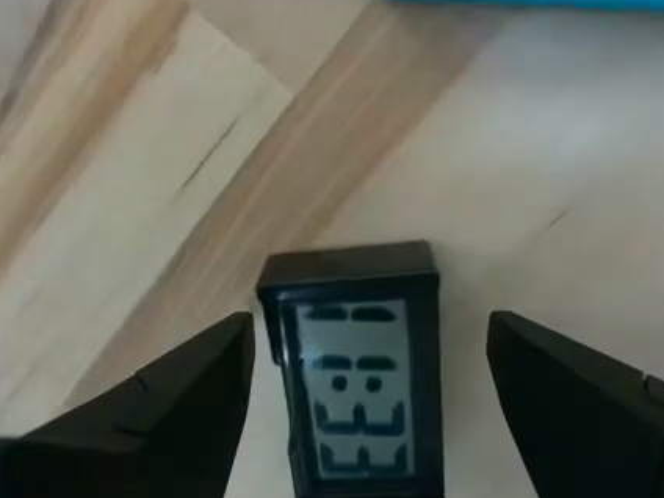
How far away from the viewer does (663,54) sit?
8.8 cm

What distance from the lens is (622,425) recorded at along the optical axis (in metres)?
0.066

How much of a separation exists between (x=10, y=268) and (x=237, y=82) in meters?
0.066

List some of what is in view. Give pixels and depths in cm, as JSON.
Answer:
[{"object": "grey display", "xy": [364, 382], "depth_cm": 9.4}]

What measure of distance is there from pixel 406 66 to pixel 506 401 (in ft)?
0.216

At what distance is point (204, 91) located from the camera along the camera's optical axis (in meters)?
0.094

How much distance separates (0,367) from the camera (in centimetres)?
12.0

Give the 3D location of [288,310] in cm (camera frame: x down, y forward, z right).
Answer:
(1.1, 9.0, -0.8)

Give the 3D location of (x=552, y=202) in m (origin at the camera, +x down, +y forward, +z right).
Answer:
(-0.009, 0.099, 0.043)

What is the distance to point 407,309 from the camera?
8.9 cm

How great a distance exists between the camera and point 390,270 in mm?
90

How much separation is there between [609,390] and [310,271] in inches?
1.99

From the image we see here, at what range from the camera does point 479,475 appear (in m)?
0.125

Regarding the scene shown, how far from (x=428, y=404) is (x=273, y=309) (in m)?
0.034

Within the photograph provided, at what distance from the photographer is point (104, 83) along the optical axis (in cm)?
9.5
